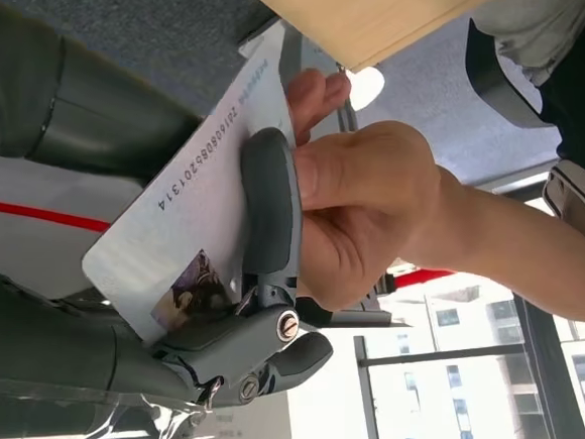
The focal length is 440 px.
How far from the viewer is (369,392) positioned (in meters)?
3.774

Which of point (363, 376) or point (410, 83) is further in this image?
point (363, 376)

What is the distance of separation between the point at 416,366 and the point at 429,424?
448 millimetres

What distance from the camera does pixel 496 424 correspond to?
3.269 meters

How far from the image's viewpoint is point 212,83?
1.783 metres

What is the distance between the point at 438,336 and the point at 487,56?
3.233 metres

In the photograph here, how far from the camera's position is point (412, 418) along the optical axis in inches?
141.10

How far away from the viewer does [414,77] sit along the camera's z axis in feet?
6.472

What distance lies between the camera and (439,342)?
366.4 centimetres

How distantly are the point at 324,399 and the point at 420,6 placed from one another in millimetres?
3198

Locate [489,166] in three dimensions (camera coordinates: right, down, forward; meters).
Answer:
(1.335, -0.362, 3.090)

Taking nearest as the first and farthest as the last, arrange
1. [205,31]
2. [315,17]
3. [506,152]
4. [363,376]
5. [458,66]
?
[315,17] → [205,31] → [458,66] → [506,152] → [363,376]

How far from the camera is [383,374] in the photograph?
381.0 centimetres

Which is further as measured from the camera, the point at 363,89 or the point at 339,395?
the point at 339,395

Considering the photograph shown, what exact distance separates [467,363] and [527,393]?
43.1 centimetres

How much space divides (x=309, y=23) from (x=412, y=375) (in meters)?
3.663

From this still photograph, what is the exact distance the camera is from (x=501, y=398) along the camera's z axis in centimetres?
329.9

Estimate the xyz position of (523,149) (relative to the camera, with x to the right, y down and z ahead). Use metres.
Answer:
(1.459, -0.439, 2.893)

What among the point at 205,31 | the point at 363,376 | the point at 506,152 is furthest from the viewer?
the point at 363,376

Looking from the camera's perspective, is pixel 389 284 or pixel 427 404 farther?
pixel 427 404

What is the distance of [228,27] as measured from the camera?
150.7 cm

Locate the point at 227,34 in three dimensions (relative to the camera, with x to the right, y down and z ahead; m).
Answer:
(-0.233, -0.653, 1.541)

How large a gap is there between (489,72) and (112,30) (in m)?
1.182
